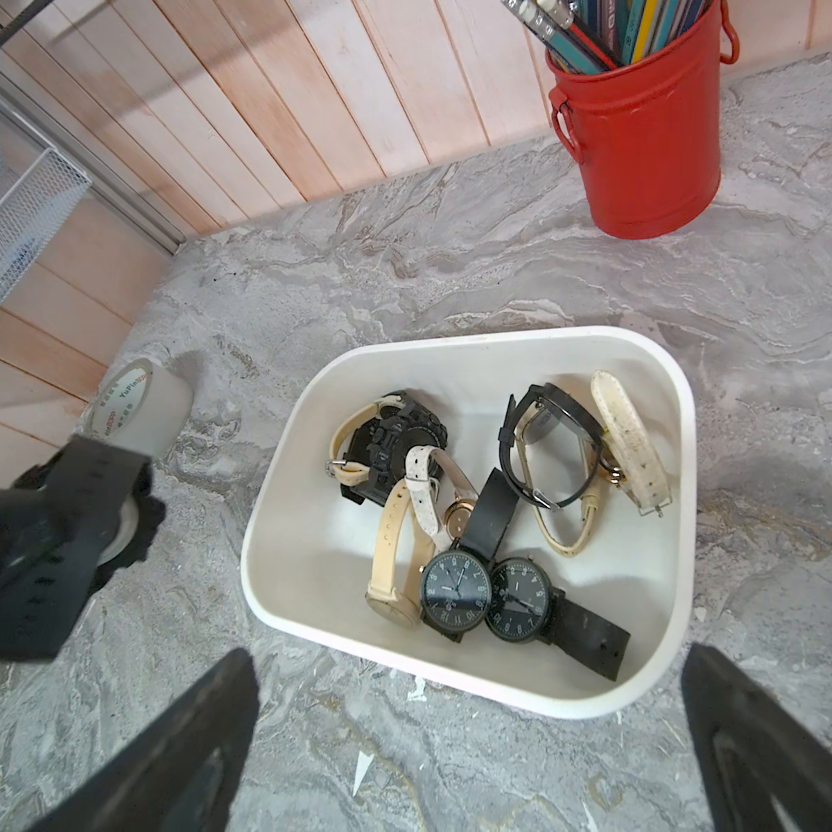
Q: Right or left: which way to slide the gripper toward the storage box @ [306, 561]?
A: left
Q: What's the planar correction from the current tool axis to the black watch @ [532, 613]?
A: right: 28 millimeters and down: 110 millimeters
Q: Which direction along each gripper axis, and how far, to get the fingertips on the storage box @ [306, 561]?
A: left: 113 millimeters, down: 131 millimeters and forward: 168 millimeters
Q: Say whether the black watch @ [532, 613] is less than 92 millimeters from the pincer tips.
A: no
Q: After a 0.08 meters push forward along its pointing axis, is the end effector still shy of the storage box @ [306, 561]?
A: yes
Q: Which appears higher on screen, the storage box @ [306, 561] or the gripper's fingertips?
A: the storage box @ [306, 561]
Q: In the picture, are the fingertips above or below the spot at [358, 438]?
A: below
